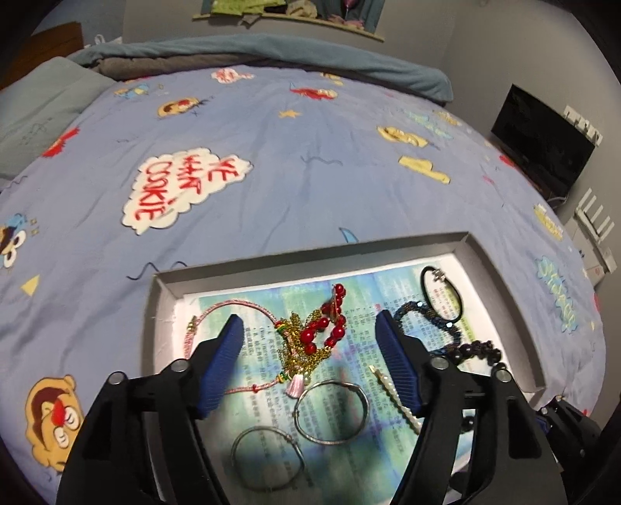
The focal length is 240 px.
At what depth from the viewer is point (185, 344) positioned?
14.4 centimetres

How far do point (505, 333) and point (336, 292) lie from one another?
18.1 cm

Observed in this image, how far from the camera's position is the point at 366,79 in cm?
79.7

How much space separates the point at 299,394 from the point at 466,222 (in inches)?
12.01

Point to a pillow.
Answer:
[35,109]

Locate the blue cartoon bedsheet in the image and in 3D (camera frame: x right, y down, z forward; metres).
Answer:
(272, 155), at (-0.051, -0.135, 0.297)

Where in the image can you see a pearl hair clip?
(392, 392)

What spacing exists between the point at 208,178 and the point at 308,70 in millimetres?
842

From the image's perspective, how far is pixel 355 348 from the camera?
0.536 feet

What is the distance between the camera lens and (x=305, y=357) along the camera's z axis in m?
0.153

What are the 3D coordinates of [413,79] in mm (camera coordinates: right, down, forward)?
(473, -813, 799)

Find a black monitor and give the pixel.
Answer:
(543, 144)

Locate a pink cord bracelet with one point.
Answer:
[233, 307]

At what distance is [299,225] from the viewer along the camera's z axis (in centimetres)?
22.9

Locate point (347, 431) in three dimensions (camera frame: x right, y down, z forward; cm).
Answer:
(2.4, 11.4, 12.5)

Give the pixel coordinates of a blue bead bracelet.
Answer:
(431, 319)

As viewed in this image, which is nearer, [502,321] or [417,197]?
[502,321]

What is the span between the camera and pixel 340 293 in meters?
0.176

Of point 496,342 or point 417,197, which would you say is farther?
point 417,197

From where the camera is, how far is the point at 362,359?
0.521 ft

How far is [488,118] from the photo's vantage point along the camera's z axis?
3.793 ft

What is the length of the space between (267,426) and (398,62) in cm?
129.3

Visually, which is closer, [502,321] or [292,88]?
[502,321]
